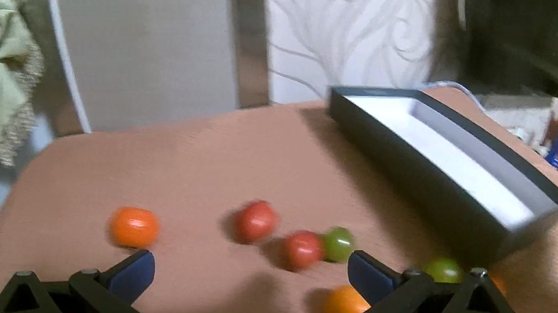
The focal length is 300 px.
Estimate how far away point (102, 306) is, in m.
0.072
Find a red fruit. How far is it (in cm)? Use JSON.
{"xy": [256, 219], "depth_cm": 23.2}
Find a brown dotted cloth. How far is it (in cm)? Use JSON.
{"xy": [180, 168], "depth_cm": 34.0}
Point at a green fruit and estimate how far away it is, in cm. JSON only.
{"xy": [338, 244], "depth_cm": 21.5}
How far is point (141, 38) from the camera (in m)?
0.400
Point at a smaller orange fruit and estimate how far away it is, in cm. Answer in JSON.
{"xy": [344, 304], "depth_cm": 17.2}
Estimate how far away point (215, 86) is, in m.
0.480
